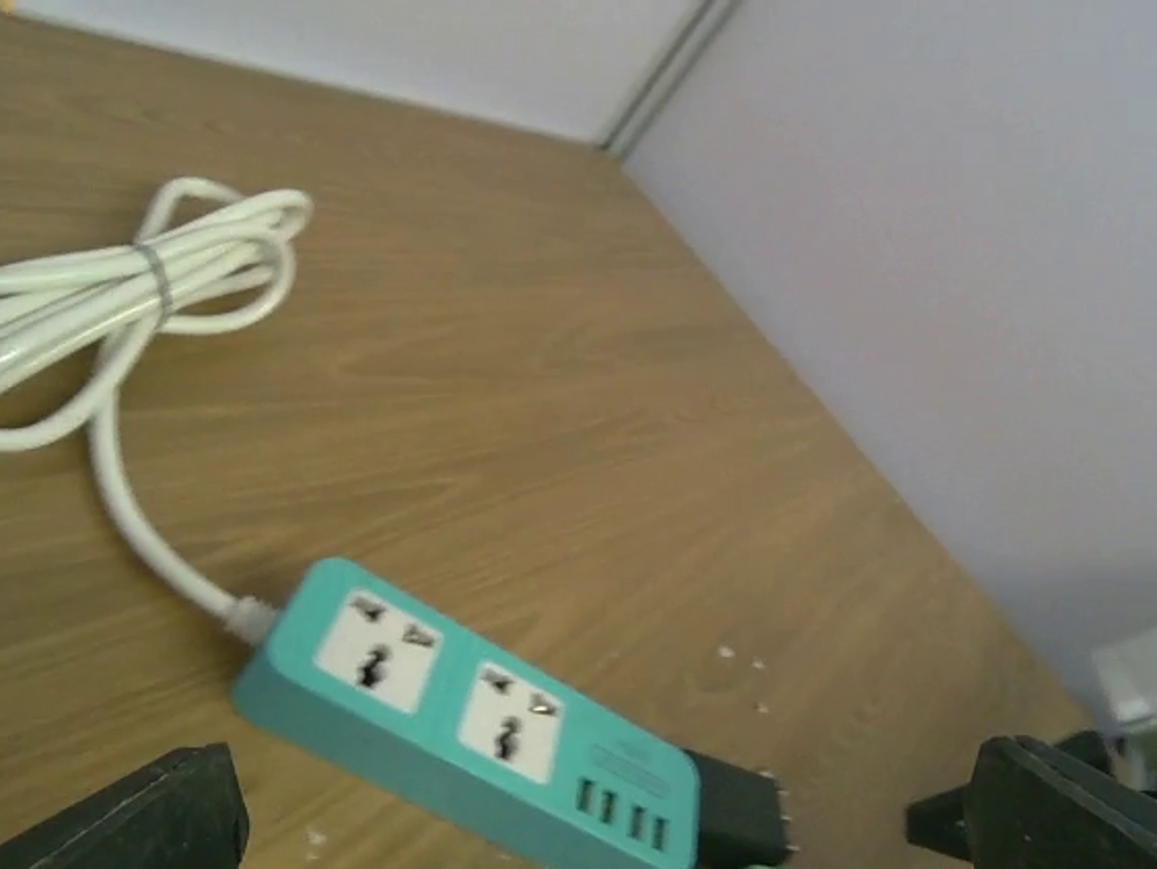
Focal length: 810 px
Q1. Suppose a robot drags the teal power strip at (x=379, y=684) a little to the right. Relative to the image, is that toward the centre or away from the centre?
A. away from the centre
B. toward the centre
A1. B

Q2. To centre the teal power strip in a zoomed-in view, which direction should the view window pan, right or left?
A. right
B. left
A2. B

